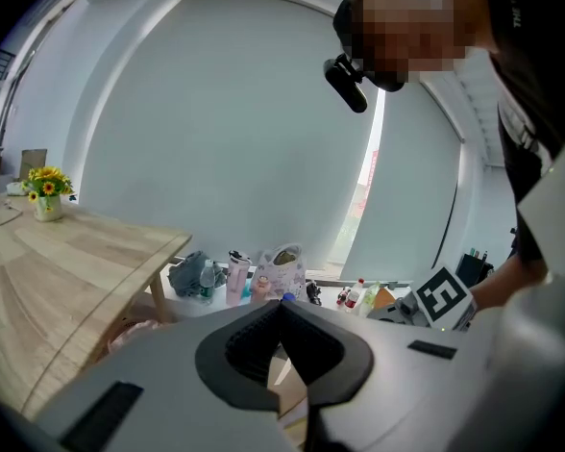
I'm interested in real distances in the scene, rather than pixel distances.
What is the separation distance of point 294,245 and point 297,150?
544mm

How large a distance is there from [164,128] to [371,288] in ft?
5.174

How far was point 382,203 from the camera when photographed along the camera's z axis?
905 mm

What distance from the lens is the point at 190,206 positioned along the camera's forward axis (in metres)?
0.668

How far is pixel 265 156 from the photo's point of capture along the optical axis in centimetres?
70.3

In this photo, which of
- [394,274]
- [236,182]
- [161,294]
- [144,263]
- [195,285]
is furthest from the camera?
[394,274]

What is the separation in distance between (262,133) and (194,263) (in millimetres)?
729

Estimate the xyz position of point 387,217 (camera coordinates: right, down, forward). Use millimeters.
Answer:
(784, -63, 948)

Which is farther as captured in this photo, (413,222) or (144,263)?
(413,222)

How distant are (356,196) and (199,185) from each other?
0.961 meters

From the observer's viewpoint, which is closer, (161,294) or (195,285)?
(161,294)

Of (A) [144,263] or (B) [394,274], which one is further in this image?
(B) [394,274]

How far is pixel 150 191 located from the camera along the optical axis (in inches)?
23.22

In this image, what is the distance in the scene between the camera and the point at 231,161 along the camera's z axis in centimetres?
66.7

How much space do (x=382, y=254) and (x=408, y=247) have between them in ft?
1.292

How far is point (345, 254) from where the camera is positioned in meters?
0.960

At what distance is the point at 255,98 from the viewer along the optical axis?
0.608 meters

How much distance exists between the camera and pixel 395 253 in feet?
3.529

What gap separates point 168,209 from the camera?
0.638 metres

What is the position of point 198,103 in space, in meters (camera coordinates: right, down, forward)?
(-0.423, -0.630, 0.544)

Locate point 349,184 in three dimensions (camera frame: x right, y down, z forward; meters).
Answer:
(0.427, -0.268, 0.865)

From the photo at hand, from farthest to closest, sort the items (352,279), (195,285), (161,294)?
1. (352,279)
2. (195,285)
3. (161,294)

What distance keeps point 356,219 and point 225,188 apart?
83.0cm
